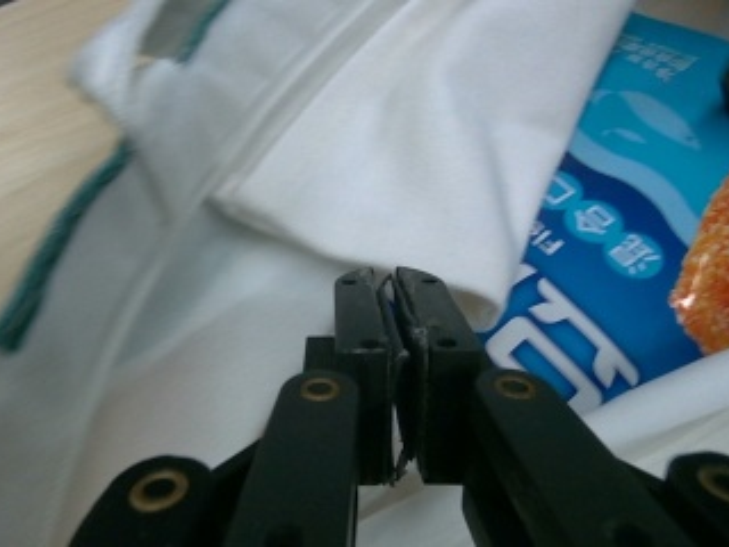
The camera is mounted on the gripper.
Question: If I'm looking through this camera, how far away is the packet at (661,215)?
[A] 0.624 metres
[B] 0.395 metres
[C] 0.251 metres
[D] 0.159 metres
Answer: [D] 0.159 metres

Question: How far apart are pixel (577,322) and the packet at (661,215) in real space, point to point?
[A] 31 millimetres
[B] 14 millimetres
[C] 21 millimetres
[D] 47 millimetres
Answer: [D] 47 millimetres

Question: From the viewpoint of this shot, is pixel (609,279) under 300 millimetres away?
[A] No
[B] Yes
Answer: [B] Yes

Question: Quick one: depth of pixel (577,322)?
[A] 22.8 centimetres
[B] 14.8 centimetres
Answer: [B] 14.8 centimetres

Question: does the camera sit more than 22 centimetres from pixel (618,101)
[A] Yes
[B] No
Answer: [B] No

